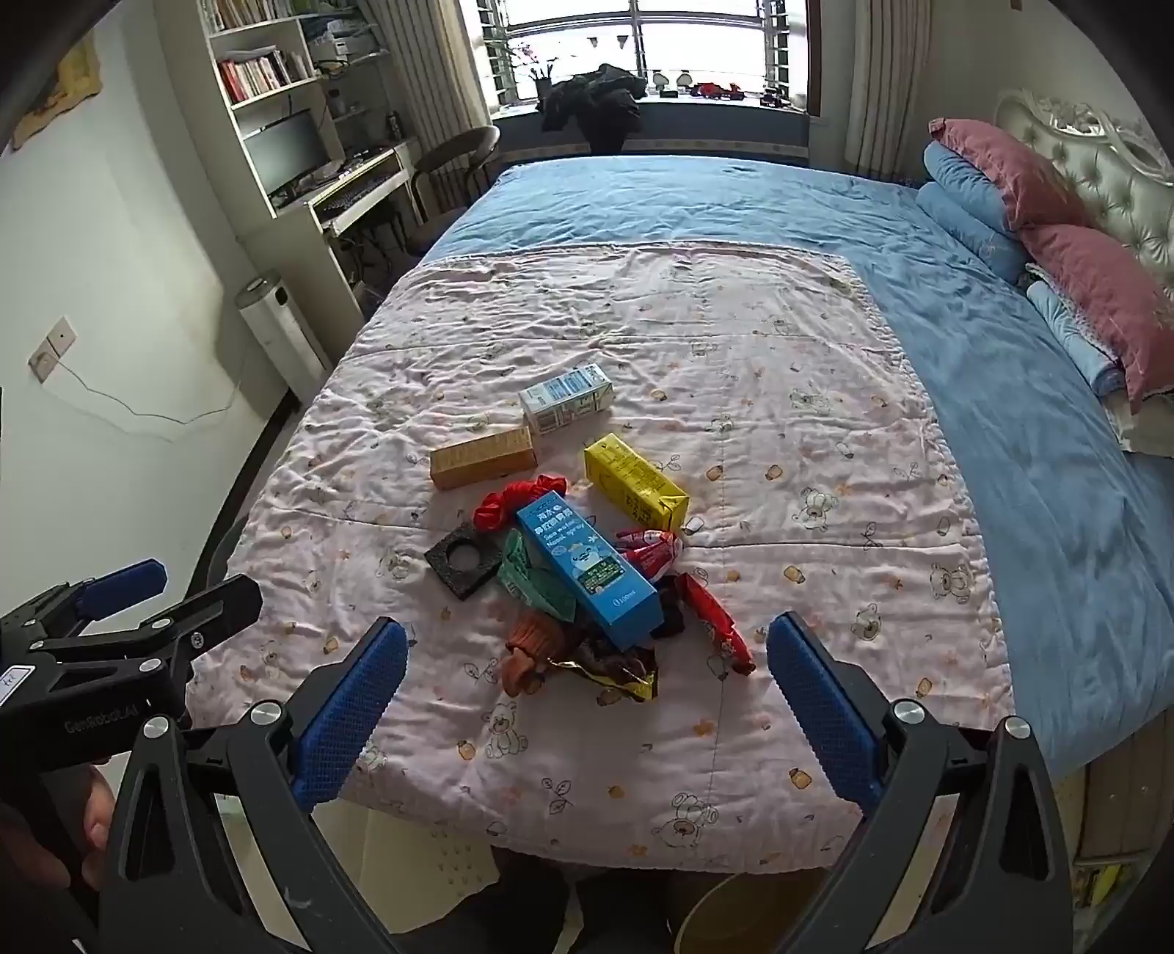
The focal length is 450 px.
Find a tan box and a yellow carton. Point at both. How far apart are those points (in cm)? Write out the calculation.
Tan box: pixel (507, 452), depth ≈ 51.0 cm
Yellow carton: pixel (633, 485), depth ≈ 44.8 cm
Difference in the image plane ≈ 14.2 cm
Depth difference = 51.0 − 44.8 = 6.2 cm
Distance = √(difference in the image plane² + depth difference²) = √(14.2² + 6.2²) = 15.5 cm
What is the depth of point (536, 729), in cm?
37.0
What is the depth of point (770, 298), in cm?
68.8
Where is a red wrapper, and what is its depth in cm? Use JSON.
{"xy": [727, 641], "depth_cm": 36.4}
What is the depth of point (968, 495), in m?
0.420
